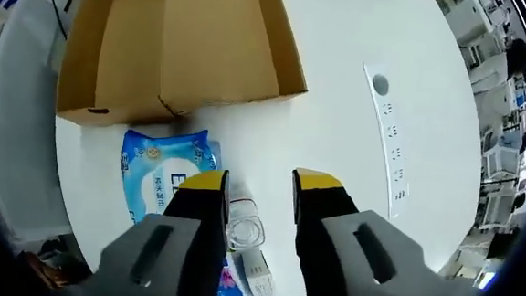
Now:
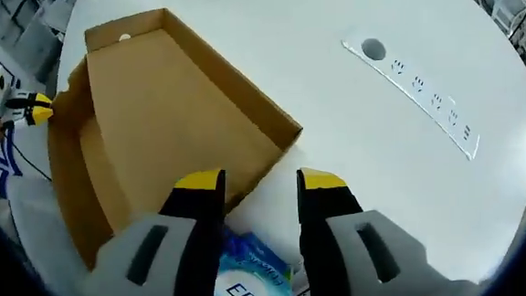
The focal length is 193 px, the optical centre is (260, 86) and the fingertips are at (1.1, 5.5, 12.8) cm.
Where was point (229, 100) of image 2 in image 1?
[268, 45]
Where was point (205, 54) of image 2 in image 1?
[272, 0]
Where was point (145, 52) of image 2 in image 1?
out of view
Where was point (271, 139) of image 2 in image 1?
[278, 84]
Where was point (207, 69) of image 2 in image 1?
[266, 12]
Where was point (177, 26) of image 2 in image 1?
out of view
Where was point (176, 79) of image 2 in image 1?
[241, 1]
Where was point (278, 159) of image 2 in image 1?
[275, 97]
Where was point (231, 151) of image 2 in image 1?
[246, 75]
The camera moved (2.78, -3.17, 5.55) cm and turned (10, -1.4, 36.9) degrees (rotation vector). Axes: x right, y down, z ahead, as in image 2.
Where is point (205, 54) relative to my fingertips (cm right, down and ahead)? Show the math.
Match in image 1: (272, 0)
Lens distortion: small
With the camera's turn undone = (272, 0) rotated by (-10, 1.4, -36.9) degrees = (235, 44)
Disparity in x = 235 - 205 = 30 px
Pixels from centre = 235 - 260 = -25 px
Depth = (focal length · move right - pixels from centre · move ahead) / disparity = (193 · 2.78 - (-25) · 5.55) / 30 = (536.54 - (-138.75)) / 30 = 675.29 / 30 = 22.5 cm
Right of the camera ≈ -6.7 cm
Down from the camera ≈ -3.9 cm
Offset = (right, down, depth) - fingertips = (-6.7, -3.9, 22.5) - (1.1, 5.5, 12.8) = (-7.8, -9.4, 9.7) cm
Between the fingers? no
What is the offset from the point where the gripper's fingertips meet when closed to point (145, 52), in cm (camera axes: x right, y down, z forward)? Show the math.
Match in image 1: out of view, so can't triangulate
Depth by eye ≈ 24.7 cm
Right of the camera ≈ -17.0 cm
Down from the camera ≈ -5.0 cm
Offset = (right, down, depth) - fingertips = (-17.0, -5.0, 24.7) - (1.1, 5.5, 12.8) = (-18.1, -10.5, 11.9) cm
Between the fingers? no
